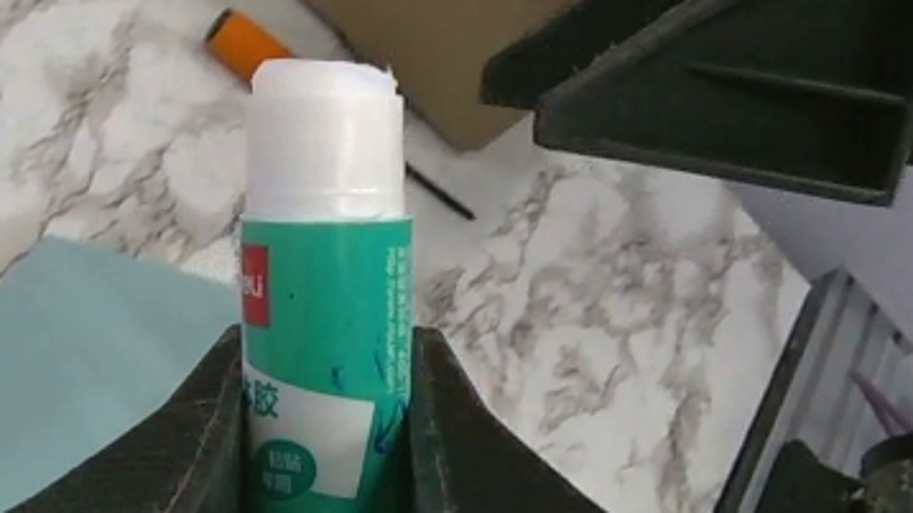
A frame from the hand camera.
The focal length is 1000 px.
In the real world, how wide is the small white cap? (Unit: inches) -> 0.7
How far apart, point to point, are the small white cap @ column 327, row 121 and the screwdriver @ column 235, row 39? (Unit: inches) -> 17.2
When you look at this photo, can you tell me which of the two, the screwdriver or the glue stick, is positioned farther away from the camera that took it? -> screwdriver
